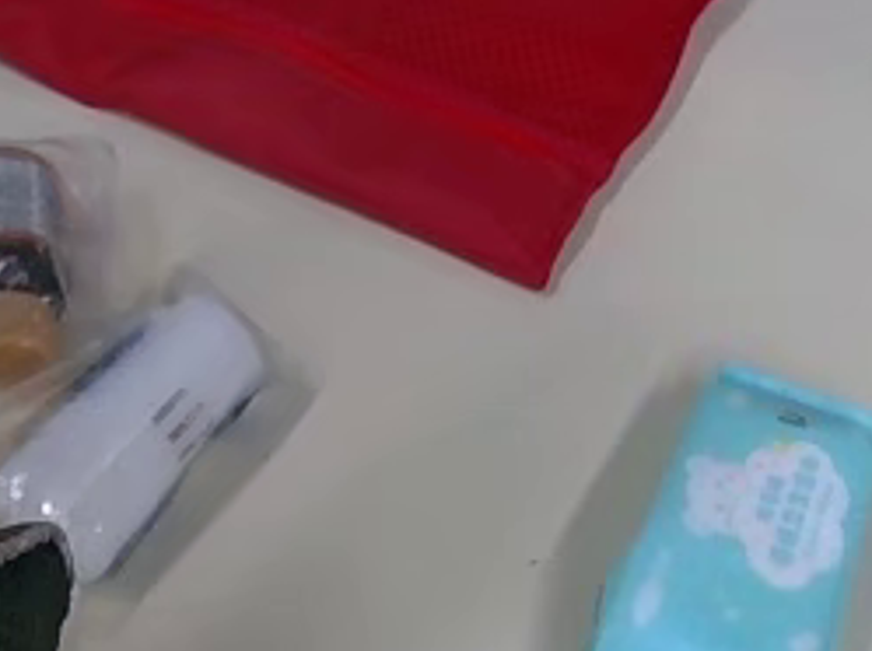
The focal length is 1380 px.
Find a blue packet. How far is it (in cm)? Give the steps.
Location: (726, 603)
Opposite edges: (642, 536), (845, 603)
Apparent size = sqrt((845 - 642)^2 + (603 - 536)^2) = 214 px
Actual size ≈ 4.4 cm
Distance from the camera = focal length * actual size / apparent size = 1380 * 4.4 / 214 = 28.4 cm
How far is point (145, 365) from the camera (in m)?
0.295
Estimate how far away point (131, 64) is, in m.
0.376
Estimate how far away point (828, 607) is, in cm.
27.4
